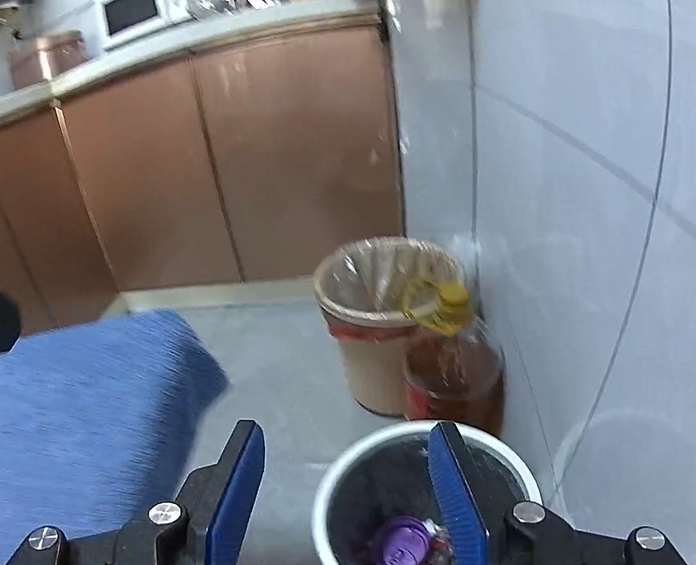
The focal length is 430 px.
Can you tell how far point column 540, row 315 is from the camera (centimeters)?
~43.4 cm.
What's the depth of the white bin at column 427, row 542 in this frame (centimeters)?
~49.0 cm.
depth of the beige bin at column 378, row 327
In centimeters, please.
~66.4 cm.
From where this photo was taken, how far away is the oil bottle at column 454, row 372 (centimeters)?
~60.9 cm.
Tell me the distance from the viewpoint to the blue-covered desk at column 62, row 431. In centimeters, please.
~26.9 cm.
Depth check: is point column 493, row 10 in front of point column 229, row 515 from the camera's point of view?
No.
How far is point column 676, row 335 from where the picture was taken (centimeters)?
~17.6 cm.
